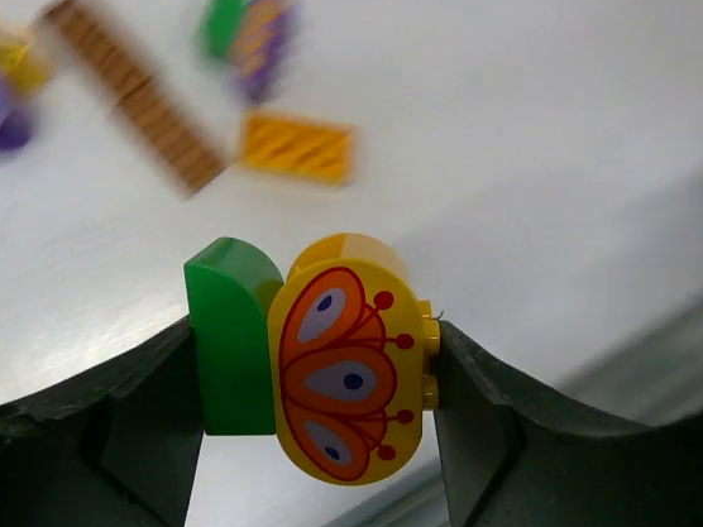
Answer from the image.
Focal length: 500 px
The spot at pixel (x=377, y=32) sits 33 cm from the camera.
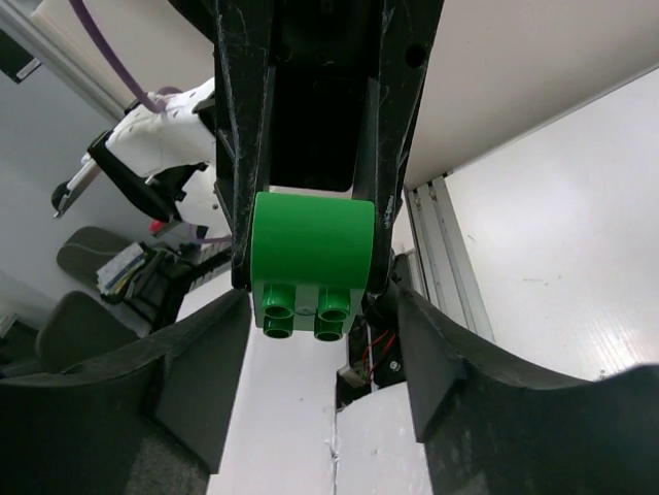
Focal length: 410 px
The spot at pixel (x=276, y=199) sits 11 cm from the camera.
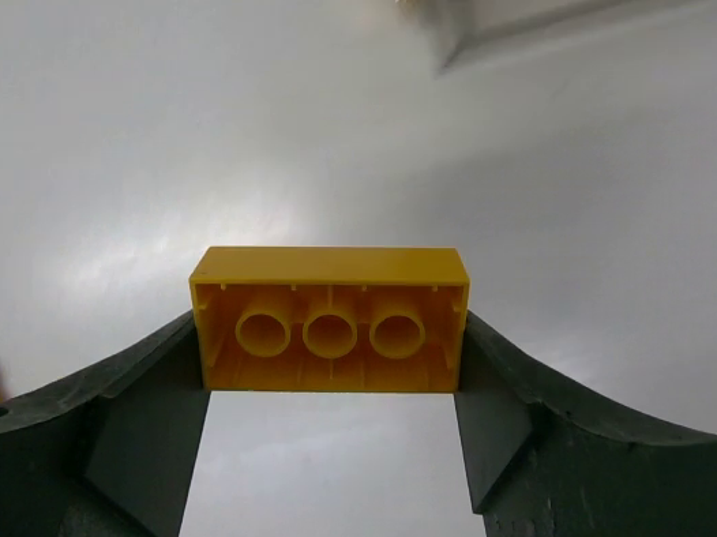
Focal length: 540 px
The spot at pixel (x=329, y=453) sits 27 cm from the camera.
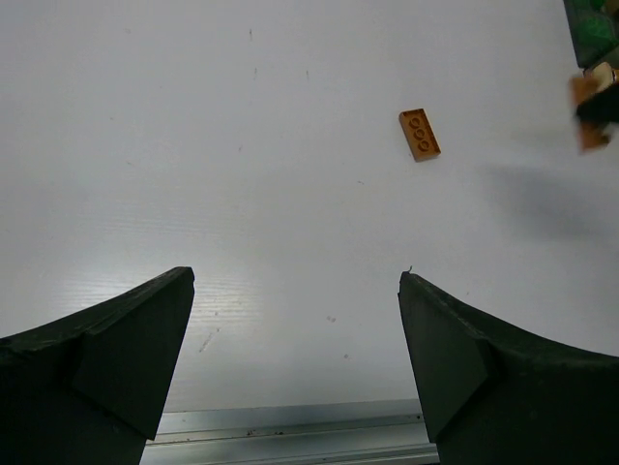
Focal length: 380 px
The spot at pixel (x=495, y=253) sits 45 cm from the camera.
